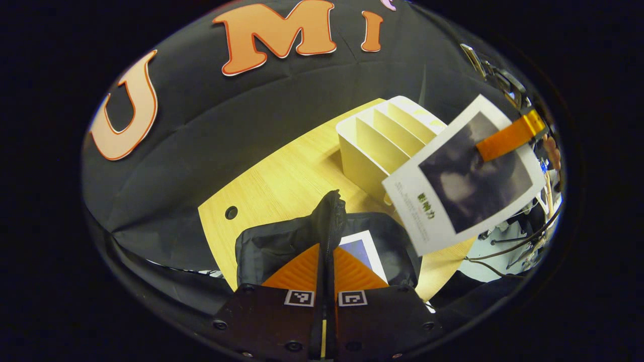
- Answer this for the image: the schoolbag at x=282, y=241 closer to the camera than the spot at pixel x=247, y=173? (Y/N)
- Y
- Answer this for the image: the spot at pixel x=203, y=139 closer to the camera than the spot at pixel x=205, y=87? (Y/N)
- N
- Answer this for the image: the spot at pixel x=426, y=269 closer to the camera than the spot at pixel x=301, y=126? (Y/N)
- Y
